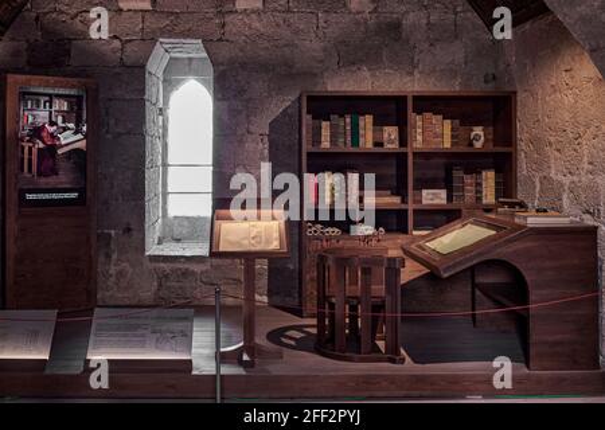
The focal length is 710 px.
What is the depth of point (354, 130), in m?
5.812
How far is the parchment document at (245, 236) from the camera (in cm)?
437.1
